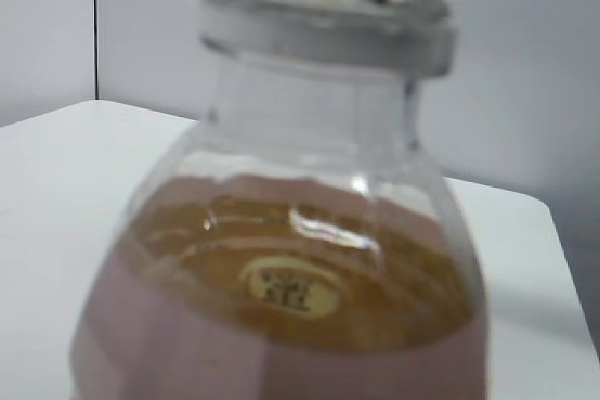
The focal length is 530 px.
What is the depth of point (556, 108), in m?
0.444
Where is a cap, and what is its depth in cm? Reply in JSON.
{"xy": [406, 37], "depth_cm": 48.4}
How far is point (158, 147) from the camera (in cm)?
47.3
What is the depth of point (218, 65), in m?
0.550
